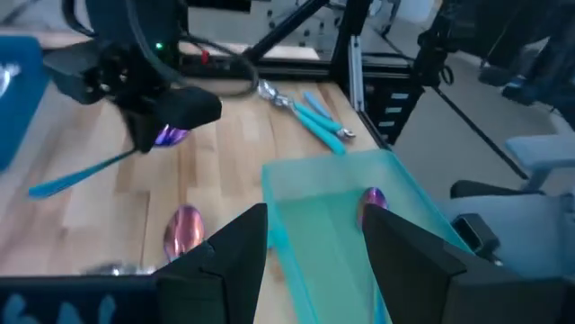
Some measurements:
(1) Estimate how much forward motion is left before the fingertips draw even with the pale blue handle near (326, 122).
Solution: 410 mm.
(2) Robot, is the iridescent purple spoon near (372, 190) under 700 mm from your finger tips? Answer yes or no.
Solution: Yes.
(3) What is the forward (approach-axis) distance from the jaw tips to the long thin handle near (47, 189)?
Solution: 212 mm.
(4) How far across, left or right, is the long thin handle near (47, 189) from the jaws?
Solution: 299 mm left.
(5) Is the pale blue handle near (326, 122) on the gripper's right or left side?
Solution: Right.
